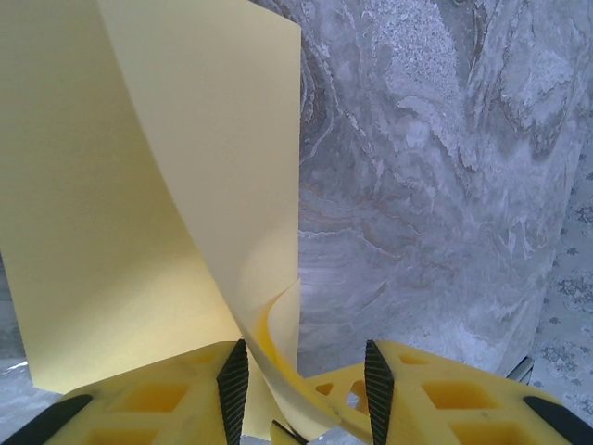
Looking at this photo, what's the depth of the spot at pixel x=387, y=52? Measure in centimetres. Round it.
17 cm
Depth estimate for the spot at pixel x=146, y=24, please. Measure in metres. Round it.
0.09 m
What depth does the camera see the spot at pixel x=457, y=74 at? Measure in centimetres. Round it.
22 cm
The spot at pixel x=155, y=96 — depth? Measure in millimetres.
99 mm
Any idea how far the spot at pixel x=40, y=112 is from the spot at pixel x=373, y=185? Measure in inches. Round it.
5 in
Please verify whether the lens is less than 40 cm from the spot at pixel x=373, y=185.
yes
